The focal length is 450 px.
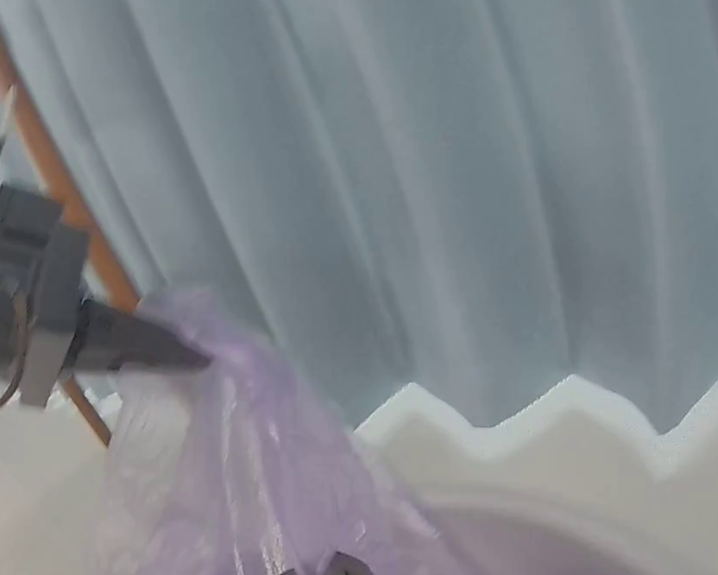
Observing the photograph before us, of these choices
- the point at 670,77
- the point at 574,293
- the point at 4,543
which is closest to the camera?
the point at 670,77

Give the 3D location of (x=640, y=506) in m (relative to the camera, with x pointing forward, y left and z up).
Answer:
(0.349, -0.267, -0.195)

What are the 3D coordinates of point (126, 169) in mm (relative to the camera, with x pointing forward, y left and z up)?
(555, 310, 165)

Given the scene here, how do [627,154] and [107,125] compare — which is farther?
[107,125]

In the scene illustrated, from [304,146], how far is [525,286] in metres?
0.281

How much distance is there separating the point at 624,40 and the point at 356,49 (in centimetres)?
21.3

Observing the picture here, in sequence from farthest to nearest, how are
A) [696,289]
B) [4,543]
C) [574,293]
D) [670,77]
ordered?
1. [4,543]
2. [574,293]
3. [696,289]
4. [670,77]

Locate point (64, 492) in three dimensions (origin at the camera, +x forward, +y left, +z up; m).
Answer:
(0.705, 0.573, -0.388)

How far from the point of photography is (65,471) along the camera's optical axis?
0.772 meters

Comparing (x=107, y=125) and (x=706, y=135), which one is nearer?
(x=706, y=135)

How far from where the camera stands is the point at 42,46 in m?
0.505

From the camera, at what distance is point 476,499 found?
1.356 ft

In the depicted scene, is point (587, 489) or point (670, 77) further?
point (587, 489)

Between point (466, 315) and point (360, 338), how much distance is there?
14.9 cm

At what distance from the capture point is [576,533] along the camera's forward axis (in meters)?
0.348

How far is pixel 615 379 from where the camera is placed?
45.1 centimetres

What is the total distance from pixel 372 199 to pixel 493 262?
0.480ft

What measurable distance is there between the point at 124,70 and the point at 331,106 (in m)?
0.271

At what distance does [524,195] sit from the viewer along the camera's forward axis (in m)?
0.425

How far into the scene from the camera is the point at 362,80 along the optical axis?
38.1 centimetres

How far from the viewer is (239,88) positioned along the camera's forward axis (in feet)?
1.500

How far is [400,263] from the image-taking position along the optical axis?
49.9 cm

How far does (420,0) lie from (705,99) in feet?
0.838
